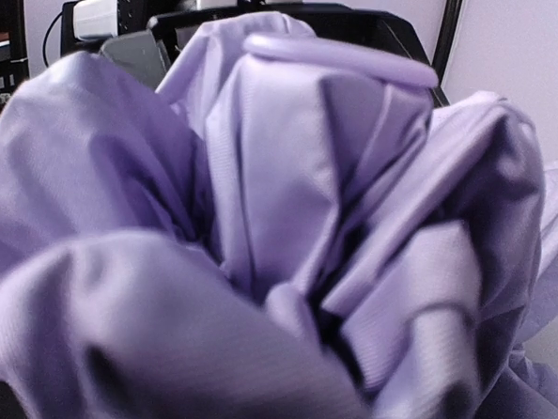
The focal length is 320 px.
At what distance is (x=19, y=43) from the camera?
49.3 cm

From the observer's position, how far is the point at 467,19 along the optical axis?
61.4 cm

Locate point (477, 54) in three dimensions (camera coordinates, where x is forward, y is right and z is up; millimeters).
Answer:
(607, 476, 371)

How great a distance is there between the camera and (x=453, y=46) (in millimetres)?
681

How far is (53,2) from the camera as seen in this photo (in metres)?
0.473

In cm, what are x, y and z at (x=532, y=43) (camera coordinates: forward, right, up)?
(45.2, 51.5, 33.6)

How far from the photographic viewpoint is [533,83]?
1.549 feet

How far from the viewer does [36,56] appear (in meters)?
0.529

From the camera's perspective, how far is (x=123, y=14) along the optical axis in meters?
0.206

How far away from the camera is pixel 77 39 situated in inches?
12.90

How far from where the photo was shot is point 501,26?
52.0cm
